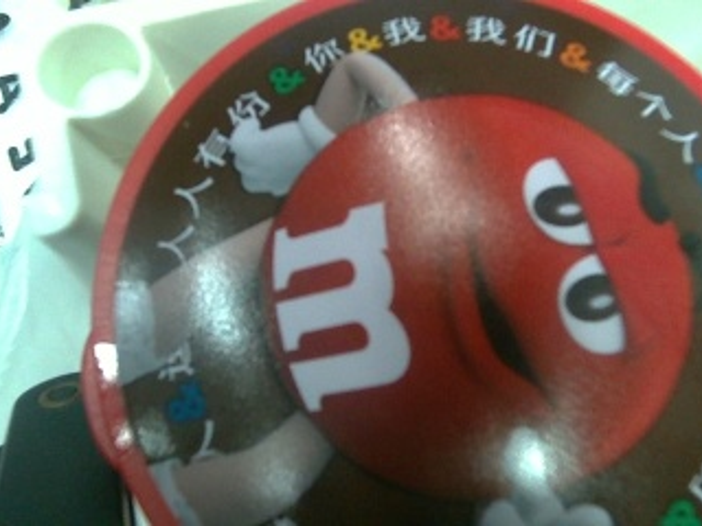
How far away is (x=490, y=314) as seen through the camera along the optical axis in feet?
0.119

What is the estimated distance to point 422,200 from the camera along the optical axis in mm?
38

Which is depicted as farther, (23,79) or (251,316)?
(23,79)

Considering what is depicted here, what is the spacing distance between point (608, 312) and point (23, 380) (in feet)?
0.470

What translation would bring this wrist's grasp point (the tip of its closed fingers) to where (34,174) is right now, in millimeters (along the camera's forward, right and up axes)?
(37, -109, 34)

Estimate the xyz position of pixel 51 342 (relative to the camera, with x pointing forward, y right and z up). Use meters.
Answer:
(0.130, -0.082, -0.022)

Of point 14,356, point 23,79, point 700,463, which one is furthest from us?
point 23,79

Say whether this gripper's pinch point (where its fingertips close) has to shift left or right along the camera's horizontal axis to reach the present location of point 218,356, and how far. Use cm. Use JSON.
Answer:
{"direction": "left", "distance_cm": 2.0}

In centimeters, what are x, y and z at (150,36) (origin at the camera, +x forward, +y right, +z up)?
(7.7, -3.3, 3.7)

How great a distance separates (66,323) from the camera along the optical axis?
133 mm

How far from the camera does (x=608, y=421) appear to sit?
0.035 meters

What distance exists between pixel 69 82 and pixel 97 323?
56 millimetres

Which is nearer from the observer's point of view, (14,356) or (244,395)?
(244,395)

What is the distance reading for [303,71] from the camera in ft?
0.135

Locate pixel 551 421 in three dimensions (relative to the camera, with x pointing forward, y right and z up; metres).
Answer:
(0.035, 0.015, -0.012)

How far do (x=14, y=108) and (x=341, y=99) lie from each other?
16.1cm

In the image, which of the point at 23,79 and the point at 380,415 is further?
the point at 23,79

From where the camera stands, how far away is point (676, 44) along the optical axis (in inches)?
5.24

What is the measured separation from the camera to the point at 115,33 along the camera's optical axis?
0.075 metres

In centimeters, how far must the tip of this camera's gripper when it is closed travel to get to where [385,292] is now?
7.7

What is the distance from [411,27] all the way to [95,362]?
3.9cm

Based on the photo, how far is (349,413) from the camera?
3.5cm

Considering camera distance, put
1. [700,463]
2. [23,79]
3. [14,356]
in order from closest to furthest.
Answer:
1. [700,463]
2. [14,356]
3. [23,79]

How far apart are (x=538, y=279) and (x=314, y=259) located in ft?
0.057

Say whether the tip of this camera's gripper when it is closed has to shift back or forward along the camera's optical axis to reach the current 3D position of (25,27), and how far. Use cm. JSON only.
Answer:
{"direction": "forward", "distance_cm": 4.6}

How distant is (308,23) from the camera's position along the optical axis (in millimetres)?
43

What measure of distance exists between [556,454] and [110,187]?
0.076 m
